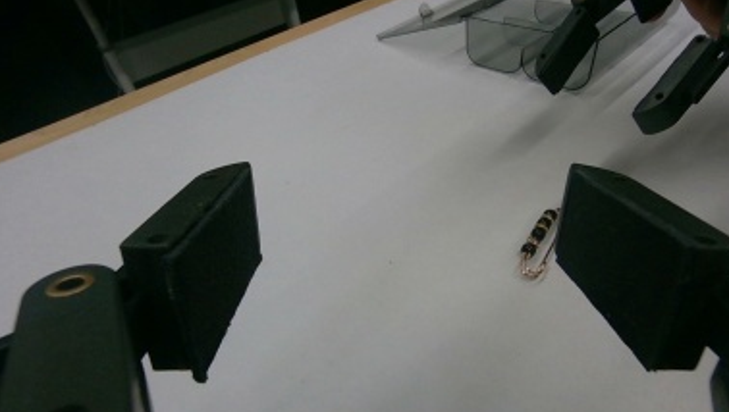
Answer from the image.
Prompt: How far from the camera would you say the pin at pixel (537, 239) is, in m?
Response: 0.227 metres

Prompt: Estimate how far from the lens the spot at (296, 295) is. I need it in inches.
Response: 9.0 inches

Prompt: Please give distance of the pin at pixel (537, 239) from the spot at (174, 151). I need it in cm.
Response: 30.2 centimetres

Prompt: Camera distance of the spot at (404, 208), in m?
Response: 0.268 metres

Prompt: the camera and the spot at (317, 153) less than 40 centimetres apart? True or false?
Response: True

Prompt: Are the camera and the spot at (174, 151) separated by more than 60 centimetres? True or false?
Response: False

